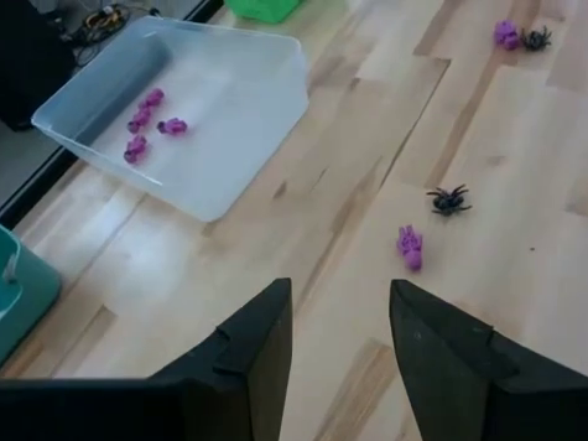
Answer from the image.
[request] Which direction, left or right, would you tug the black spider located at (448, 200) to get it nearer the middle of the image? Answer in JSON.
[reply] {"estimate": "left"}
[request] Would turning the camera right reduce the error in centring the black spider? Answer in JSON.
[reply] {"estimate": "yes"}
